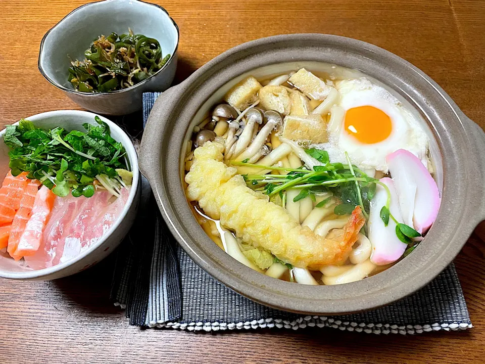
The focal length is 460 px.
The navy and white fabric is at a depth of 32 cm.
Of the tempura batter coating and the fried tofu seen at (305, 128), the one with the larger depth is the fried tofu.
The distance from the camera to point (324, 246) is 29 cm.
The distance from the camera to the salmon sashimi slice seen at (22, 215) is 32 cm.
The estimated depth of point (343, 57) from the camera is 35 cm.
